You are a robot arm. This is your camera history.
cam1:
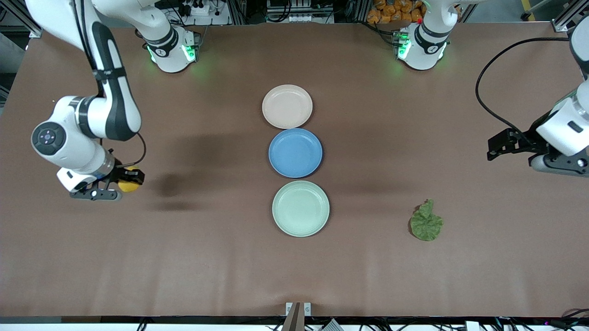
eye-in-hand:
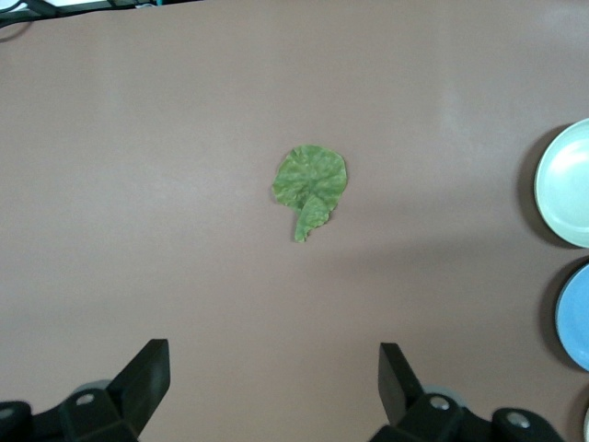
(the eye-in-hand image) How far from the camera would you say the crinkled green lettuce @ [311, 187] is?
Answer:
Looks like 547 millimetres.
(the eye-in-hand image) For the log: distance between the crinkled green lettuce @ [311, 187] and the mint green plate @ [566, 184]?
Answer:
Somewhere around 396 millimetres.
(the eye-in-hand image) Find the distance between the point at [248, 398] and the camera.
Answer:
The point at [248, 398] sits about 578 millimetres away.
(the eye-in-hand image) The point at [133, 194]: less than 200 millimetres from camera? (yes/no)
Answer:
no
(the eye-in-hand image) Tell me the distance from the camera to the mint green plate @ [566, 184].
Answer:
It's 549 millimetres away.
